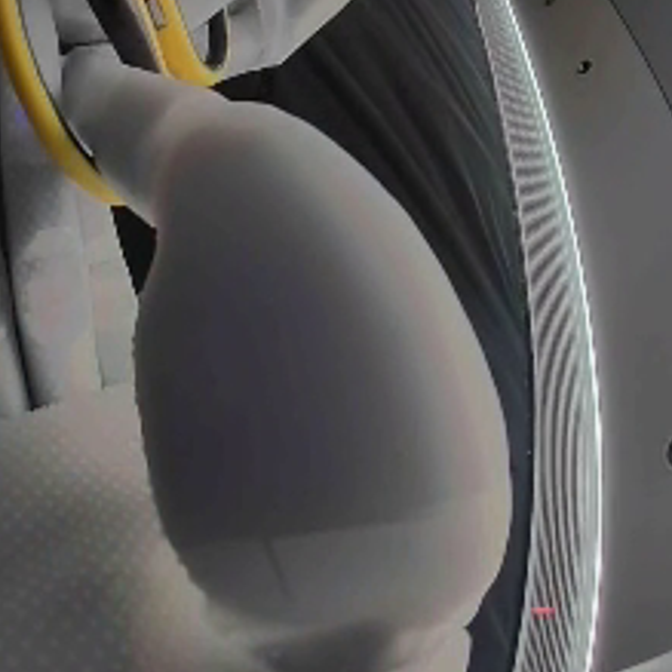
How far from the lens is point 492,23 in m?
2.136

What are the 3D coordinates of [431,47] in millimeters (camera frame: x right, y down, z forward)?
(403, -800, 1388)

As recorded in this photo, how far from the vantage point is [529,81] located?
1892 millimetres

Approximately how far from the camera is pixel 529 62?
1912 mm

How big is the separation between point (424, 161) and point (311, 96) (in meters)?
0.467

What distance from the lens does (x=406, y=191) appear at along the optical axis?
3.292 ft

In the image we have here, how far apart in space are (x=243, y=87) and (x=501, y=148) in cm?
152.7

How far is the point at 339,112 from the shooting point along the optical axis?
32.50 inches

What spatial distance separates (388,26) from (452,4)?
985 mm

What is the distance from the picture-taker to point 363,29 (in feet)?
3.281

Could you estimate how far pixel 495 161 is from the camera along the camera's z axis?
1690mm

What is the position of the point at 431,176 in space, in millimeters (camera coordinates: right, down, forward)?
(278, -335, 1138)

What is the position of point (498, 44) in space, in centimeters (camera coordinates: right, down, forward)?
(100.5, -119.0, 207.5)

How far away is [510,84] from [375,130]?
145.7 cm

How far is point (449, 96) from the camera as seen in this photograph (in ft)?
4.620

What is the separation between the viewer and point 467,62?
1.722 metres

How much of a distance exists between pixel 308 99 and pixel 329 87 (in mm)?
94
